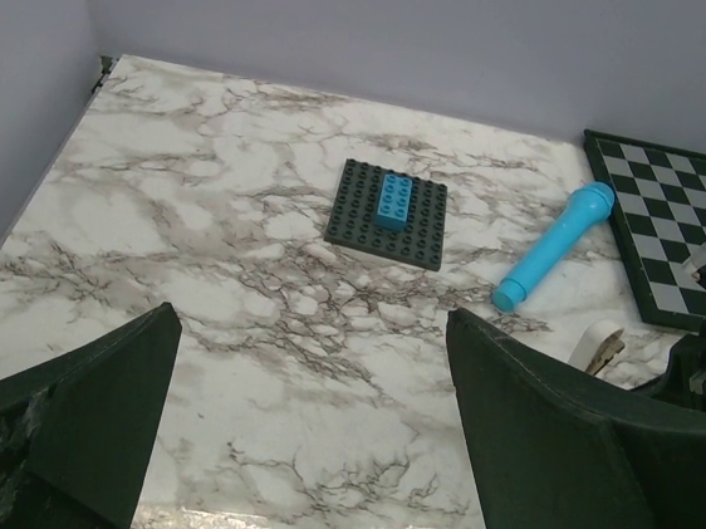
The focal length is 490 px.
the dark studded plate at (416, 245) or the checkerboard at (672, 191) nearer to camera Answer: the dark studded plate
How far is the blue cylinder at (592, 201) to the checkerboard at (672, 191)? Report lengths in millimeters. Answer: 169 mm
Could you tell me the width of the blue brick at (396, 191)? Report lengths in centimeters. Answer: 3 cm
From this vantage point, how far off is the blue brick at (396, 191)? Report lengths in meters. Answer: 0.55 m
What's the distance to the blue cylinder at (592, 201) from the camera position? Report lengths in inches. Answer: 23 in
